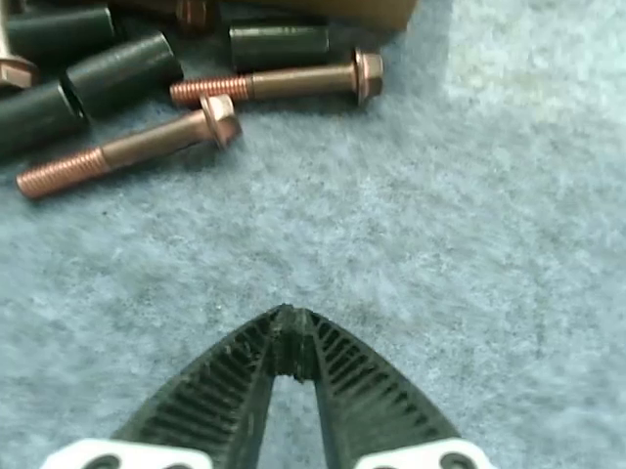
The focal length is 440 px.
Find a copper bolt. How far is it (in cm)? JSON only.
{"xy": [216, 122], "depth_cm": 14.5}
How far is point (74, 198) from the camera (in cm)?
14.9
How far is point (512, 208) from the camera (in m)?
0.160
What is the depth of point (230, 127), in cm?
14.7
